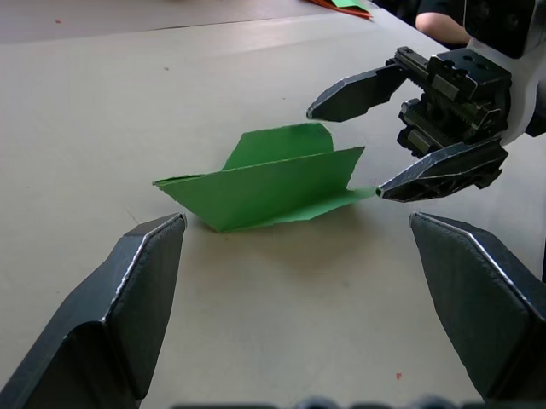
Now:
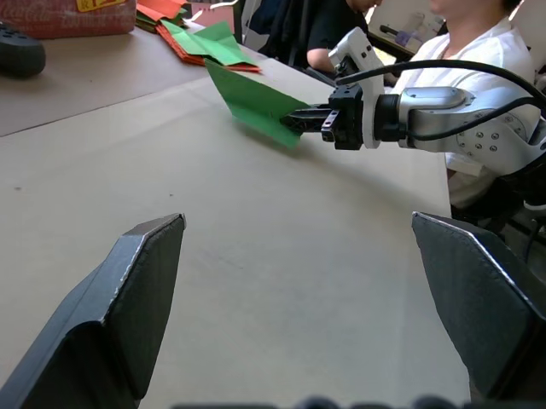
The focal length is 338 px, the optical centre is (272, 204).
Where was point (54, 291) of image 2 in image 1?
[192, 145]
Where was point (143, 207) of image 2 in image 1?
[260, 105]
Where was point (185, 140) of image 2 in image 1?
[298, 62]
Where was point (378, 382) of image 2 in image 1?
hidden
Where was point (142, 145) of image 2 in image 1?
[261, 58]
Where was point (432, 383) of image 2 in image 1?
hidden
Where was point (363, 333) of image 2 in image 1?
hidden
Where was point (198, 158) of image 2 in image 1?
[308, 78]
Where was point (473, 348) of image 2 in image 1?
on the gripper
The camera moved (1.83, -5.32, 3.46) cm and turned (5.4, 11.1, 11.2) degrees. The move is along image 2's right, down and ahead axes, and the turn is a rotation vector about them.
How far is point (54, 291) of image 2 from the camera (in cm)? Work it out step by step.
Match in image 1: (192, 145)
Lens distortion: small
Without the rotation = (192, 145) rotated by (-5.4, -11.1, -11.2) degrees = (112, 199)
Parallax in y = 199 - 291 = -92 px
Pixels from centre = 199 - 204 = -5 px
Depth = (focal length * move down - pixels from centre * move ahead) / parallax = (338 * (-5.32) - (-5) * 3.46) / (-92) = (-1798.16 - (-17.3)) / (-92) = -1780.86 / (-92) = 19.4 cm
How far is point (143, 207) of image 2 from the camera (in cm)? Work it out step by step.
Match in image 1: (260, 105)
Lens distortion: small
Without the rotation = (260, 105) rotated by (-5.4, -11.1, -11.2) degrees = (178, 147)
Parallax in y = 147 - 207 = -60 px
Pixels from centre = 147 - 204 = -57 px
Depth = (focal length * move down - pixels from centre * move ahead) / parallax = (338 * (-5.32) - (-57) * 3.46) / (-60) = (-1798.16 - (-197.22)) / (-60) = -1600.94 / (-60) = 26.7 cm
